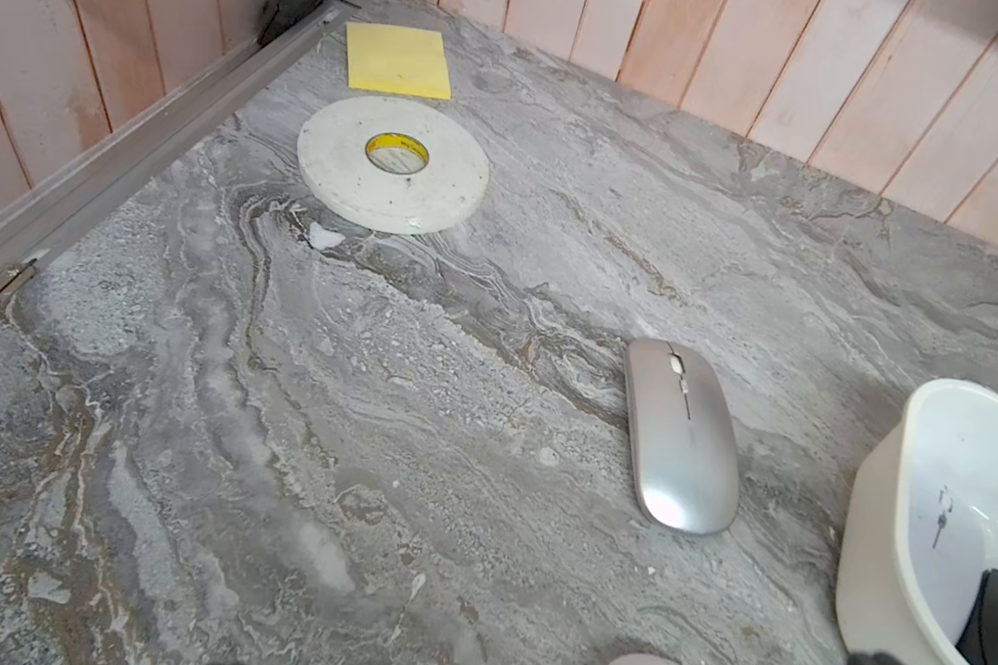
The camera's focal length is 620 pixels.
### What's farther from the viewpoint: the silver mouse at pixel column 683, row 432 or the tape roll at pixel column 393, row 163?
the tape roll

### Estimate the physical length of the silver mouse at pixel column 683, row 432 from the picture. Round it. Don't use digits.
ten centimetres

